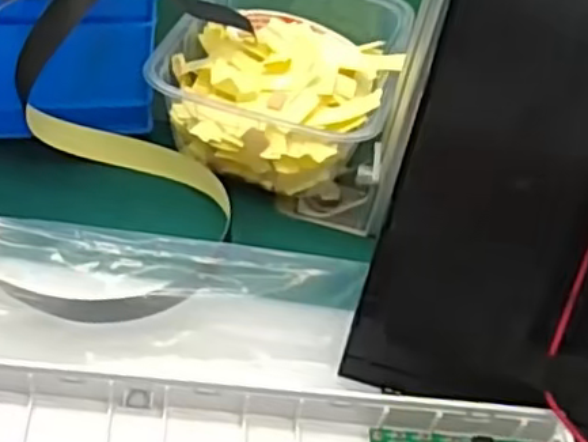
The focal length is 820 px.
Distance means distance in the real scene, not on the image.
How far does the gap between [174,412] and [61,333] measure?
0.056 meters

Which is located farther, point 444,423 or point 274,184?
point 274,184

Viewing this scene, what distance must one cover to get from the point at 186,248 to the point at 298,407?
0.075 m

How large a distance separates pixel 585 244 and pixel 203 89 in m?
0.195

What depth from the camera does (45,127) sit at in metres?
0.375

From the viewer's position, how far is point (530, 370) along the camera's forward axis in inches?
12.15

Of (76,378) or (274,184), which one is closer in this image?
(76,378)

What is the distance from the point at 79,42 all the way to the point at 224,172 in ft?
0.304

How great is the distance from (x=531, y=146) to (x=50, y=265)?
18.4 centimetres

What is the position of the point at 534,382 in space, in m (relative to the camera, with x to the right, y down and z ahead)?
(0.082, 0.055, 0.310)

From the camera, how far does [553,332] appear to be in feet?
0.992

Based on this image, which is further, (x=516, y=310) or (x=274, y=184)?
(x=274, y=184)

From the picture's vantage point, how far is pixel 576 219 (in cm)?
28.4

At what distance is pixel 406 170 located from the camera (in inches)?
11.10

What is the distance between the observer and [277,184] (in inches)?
15.52

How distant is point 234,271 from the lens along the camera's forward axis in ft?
1.089

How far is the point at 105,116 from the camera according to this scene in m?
0.405

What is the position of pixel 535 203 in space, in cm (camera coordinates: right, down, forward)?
(7.7, -0.7, 28.0)

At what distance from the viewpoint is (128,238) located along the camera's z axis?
32.8cm

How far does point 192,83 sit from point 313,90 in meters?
0.061

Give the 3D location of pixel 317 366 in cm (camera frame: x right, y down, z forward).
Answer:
(0.7, 5.5, 33.1)
